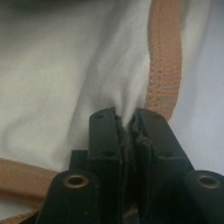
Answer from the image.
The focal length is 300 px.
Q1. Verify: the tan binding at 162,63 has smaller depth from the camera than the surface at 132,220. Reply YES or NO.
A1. NO

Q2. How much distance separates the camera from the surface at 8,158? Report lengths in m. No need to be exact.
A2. approximately 0.10 m

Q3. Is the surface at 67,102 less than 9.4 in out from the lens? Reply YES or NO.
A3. YES

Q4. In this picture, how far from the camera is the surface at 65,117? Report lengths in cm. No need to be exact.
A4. approximately 11 cm

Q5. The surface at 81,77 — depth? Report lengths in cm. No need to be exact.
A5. approximately 12 cm

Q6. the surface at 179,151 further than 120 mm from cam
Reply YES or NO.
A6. NO

